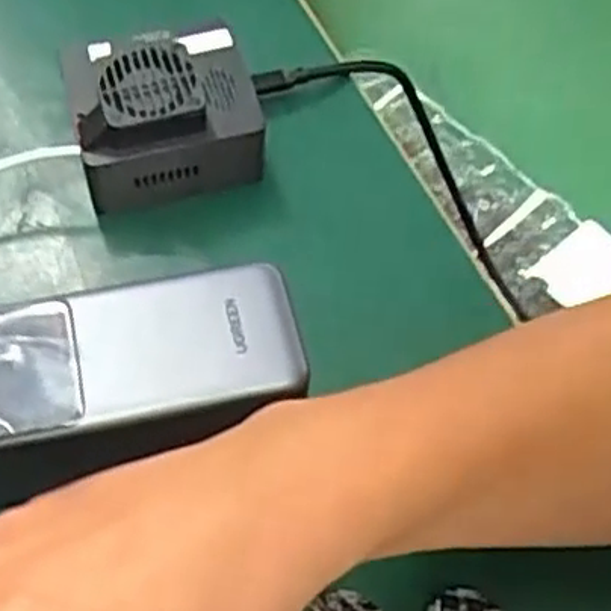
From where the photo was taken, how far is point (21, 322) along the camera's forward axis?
0.31 metres

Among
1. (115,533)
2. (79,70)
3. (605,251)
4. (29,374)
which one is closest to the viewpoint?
(115,533)

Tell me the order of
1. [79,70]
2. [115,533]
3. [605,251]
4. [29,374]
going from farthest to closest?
1. [605,251]
2. [79,70]
3. [29,374]
4. [115,533]

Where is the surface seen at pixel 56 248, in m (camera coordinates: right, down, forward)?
(-0.106, -0.024, 0.395)

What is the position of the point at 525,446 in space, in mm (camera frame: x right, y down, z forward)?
(61, 40, 270)

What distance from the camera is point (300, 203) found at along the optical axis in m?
0.46

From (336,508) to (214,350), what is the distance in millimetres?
96

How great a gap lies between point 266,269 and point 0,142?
0.528ft

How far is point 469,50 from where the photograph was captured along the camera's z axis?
1.36 m

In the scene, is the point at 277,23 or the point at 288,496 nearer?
the point at 288,496

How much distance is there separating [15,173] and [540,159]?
1462 millimetres

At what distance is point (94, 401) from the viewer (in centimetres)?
30.1

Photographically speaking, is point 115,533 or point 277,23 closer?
point 115,533

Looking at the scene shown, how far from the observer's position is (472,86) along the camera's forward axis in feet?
4.76

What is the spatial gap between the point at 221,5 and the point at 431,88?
72.8cm

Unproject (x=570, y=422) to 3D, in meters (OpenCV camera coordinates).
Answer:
(0.076, 0.034, 0.281)

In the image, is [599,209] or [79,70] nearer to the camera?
[79,70]

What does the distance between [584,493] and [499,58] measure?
1.23 metres

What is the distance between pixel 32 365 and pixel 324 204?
0.20 metres

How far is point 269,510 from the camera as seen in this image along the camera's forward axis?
0.23 meters

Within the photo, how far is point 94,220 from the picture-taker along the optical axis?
0.40 m

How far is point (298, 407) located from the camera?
0.26m

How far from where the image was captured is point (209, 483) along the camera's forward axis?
0.23m
